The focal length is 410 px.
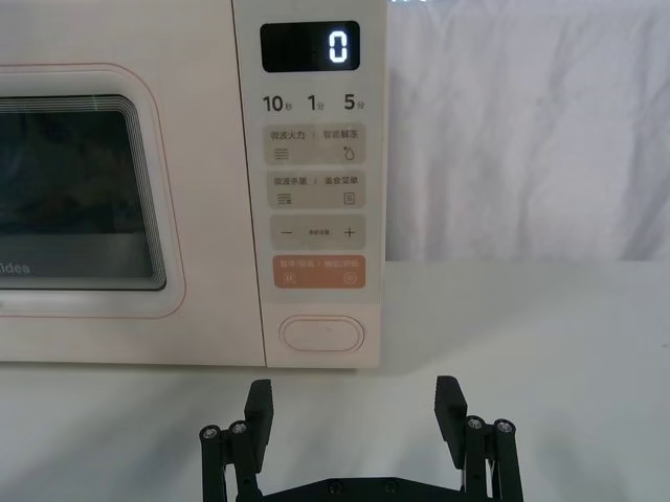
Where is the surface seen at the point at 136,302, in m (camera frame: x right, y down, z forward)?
(-0.137, 0.034, 0.284)

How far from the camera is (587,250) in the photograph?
56.7 centimetres

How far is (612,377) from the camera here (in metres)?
0.300

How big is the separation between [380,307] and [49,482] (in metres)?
0.212

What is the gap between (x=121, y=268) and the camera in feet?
0.918

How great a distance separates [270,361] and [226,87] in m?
0.181

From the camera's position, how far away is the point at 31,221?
0.891 feet

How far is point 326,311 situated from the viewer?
273 millimetres

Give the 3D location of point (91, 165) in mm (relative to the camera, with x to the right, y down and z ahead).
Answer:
(-151, -55, 255)

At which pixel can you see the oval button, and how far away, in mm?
(320, 333), 280 mm

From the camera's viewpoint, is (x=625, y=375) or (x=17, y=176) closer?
(x=17, y=176)

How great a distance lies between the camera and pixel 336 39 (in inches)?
8.49

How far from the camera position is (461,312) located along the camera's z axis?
15.35 inches

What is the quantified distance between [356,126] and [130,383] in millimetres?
240

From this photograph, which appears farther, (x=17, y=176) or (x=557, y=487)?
(x=17, y=176)

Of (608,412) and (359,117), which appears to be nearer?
(359,117)

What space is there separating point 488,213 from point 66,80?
0.491 metres

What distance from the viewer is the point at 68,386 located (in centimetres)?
29.4
